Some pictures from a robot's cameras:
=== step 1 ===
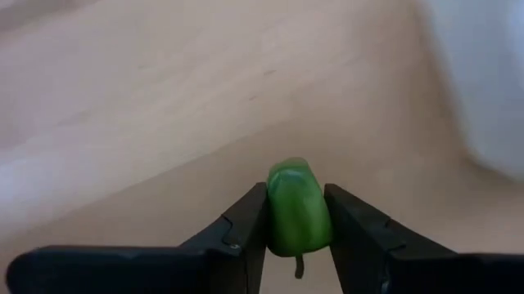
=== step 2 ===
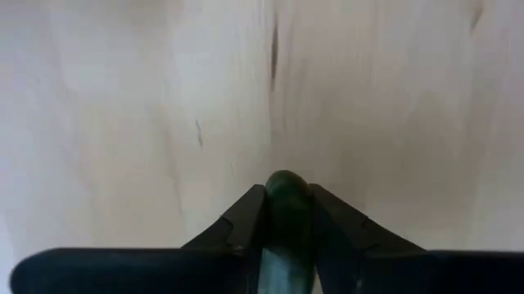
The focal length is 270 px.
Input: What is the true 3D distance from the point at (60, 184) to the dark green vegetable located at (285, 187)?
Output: around 12 cm
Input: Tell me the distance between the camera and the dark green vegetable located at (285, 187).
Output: around 9 cm
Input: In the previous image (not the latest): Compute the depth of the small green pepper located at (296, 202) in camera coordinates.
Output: around 9 cm
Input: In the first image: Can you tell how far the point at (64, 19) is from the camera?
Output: around 14 cm
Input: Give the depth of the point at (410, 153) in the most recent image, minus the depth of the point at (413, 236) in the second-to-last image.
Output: 6 cm
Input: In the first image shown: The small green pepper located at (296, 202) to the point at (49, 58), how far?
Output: around 15 cm
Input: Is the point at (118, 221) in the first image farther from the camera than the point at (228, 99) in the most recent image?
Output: yes
